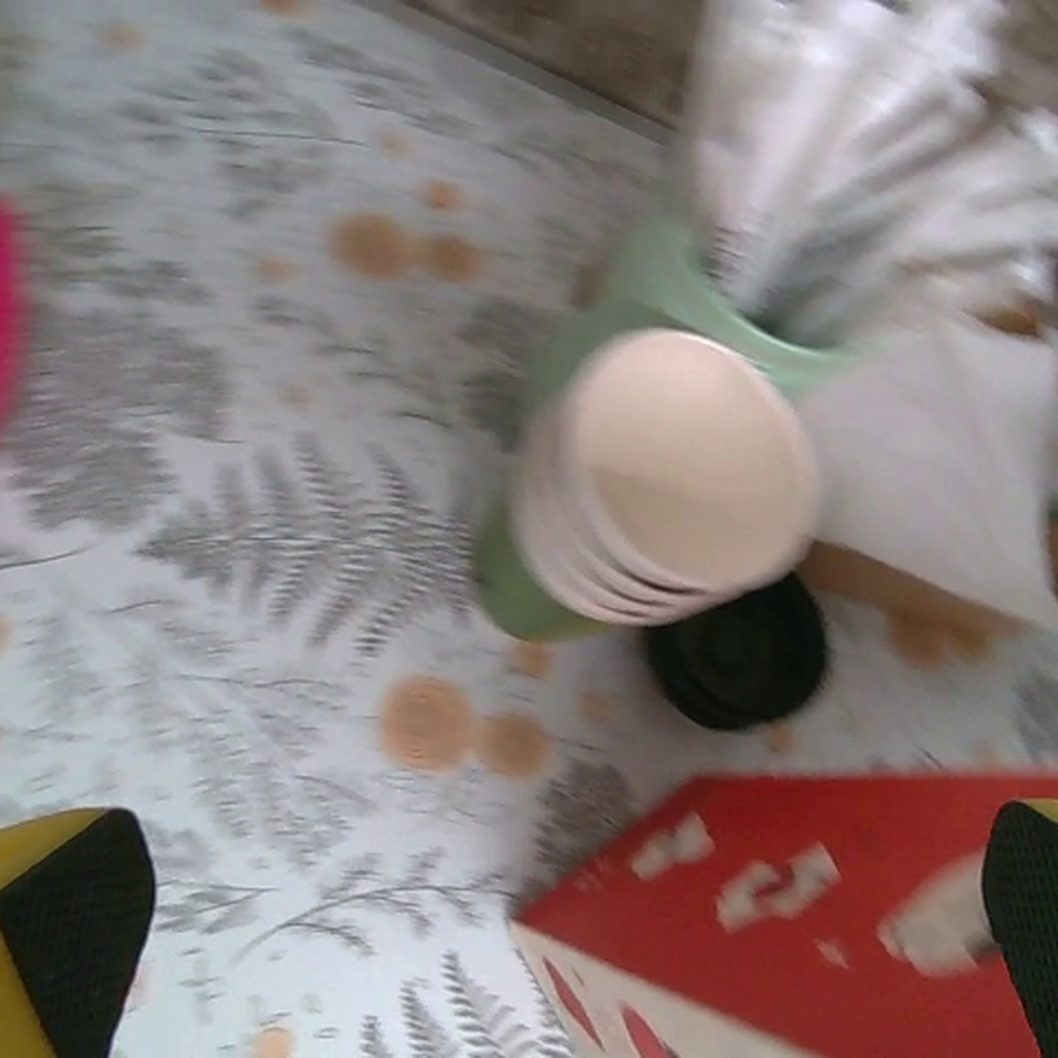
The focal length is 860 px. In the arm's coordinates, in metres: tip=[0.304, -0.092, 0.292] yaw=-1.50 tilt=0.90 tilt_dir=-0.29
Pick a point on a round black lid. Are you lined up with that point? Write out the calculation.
Round black lid: at (735, 666)
Going straight down, the gripper lands at: (276, 862)
Gap right in the image ≈ 0.200 m
Gap up in the image ≈ 0.086 m
Image right, in the arm's axes = (cos(yaw), sin(yaw)) = (cos(-1.50), sin(-1.50)) = (0.071, -0.997)
Image up, in the arm's axes = (-sin(yaw), cos(yaw)) = (0.997, 0.071)
Move = gap right × image right + gap up × image up = 0.200 × (0.071, -0.997) + 0.086 × (0.997, 0.071) = (0.100, -0.193) m
Target = tip + move = (0.304, -0.092) + (0.100, -0.193) = (0.404, -0.285) m
Distance to move = √(0.100² + (-0.193)²) = 0.217 m
Lined up (within 0.02 m)? 0.217 ≥ 0.02, so no
